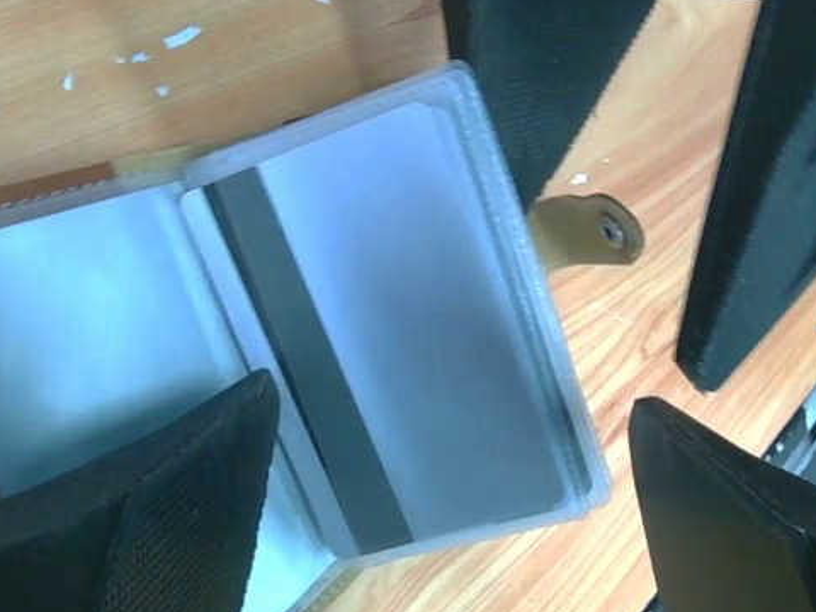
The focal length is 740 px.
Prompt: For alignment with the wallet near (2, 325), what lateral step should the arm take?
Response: The left-right offset of the wallet near (2, 325) with respect to the end effector is 7.6 cm to the left.

